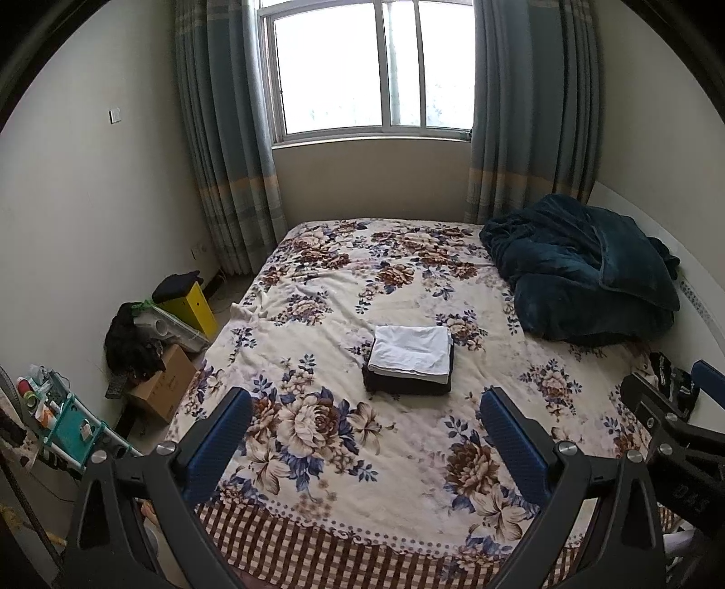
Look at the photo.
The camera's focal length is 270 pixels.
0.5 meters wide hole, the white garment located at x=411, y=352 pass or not Yes.
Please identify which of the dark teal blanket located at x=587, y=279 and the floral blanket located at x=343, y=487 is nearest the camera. That's the floral blanket.
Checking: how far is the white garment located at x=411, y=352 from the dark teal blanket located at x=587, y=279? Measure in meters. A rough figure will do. About 0.72 meters apart.
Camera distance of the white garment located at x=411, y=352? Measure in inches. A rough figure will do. 30 inches, roughly.
